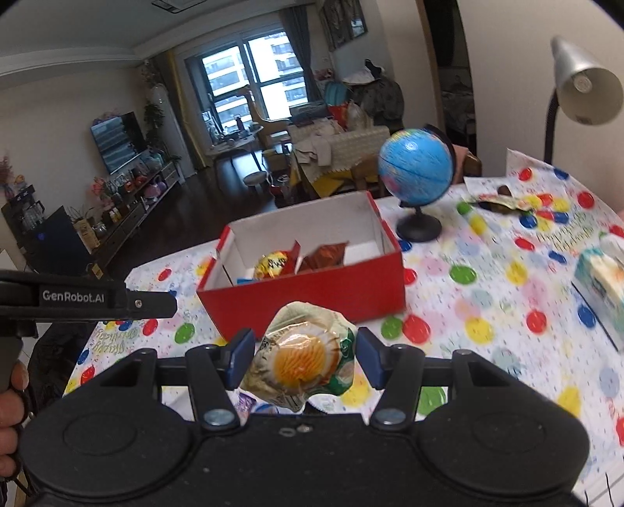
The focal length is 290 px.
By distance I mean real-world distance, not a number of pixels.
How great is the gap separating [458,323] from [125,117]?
4514mm

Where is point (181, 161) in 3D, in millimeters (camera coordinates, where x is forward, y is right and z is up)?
(4241, -2044, 1711)

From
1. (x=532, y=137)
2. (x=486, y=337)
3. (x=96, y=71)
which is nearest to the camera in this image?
(x=486, y=337)

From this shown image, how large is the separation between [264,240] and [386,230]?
254mm

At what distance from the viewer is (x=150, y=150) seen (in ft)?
12.186

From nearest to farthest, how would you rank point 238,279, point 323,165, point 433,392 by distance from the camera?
point 433,392 < point 238,279 < point 323,165

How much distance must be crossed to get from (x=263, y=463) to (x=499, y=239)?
1.771 ft

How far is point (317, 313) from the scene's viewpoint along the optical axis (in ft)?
0.479

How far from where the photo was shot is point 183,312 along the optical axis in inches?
21.22

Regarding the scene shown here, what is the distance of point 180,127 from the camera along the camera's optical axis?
4.092 meters

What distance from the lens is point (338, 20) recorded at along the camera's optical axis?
2331 millimetres

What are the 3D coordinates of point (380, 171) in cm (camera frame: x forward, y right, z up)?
(48.7, 13.1, 16.7)

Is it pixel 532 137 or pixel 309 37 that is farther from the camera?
pixel 309 37

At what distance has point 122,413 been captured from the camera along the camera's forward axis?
0.163 feet

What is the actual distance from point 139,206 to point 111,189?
1.385 feet

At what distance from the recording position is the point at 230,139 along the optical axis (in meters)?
3.428

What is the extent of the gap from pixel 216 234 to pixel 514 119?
2.348 m

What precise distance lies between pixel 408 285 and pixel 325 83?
4.538m

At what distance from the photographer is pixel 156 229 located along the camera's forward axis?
116.65 inches

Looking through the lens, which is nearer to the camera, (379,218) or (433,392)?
(433,392)

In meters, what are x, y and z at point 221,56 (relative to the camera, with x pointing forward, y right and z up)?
(3.771, -1.410, 3.486)

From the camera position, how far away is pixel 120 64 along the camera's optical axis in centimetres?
284.0

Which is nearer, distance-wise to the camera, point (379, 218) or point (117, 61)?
point (379, 218)
